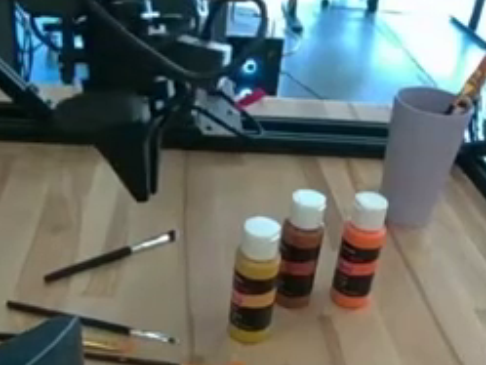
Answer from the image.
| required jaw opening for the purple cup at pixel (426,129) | 6.5 cm |
